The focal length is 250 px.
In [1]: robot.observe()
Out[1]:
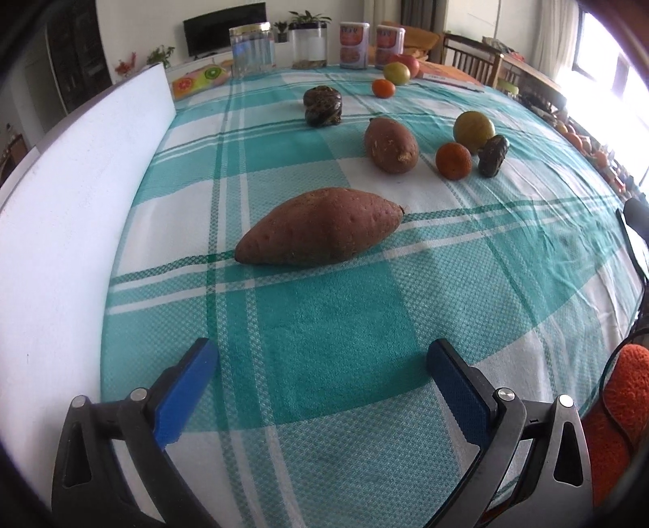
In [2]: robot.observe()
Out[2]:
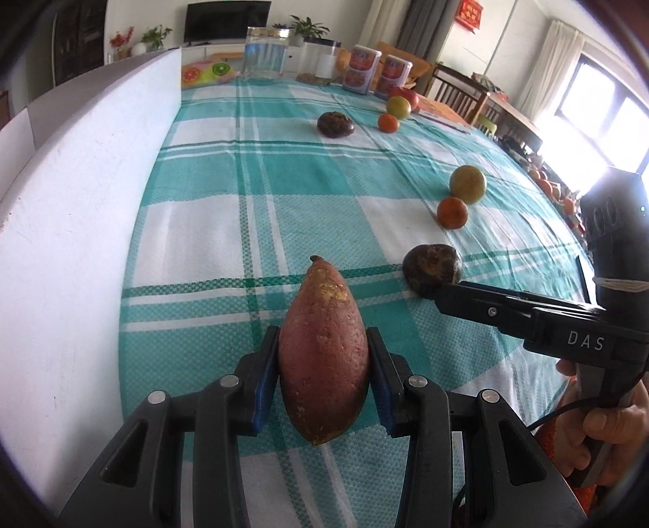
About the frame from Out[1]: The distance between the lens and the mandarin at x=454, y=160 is 16.6 cm.
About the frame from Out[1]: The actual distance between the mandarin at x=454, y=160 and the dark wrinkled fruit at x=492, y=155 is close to 5.1 cm.
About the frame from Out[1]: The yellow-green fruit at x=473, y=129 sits 18.8 cm from the camera.
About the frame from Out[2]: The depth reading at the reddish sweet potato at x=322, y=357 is 8.6 cm.
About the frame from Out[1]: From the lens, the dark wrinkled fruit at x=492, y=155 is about 17.0 cm away.
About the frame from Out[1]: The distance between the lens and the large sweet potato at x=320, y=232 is 11.5 cm.
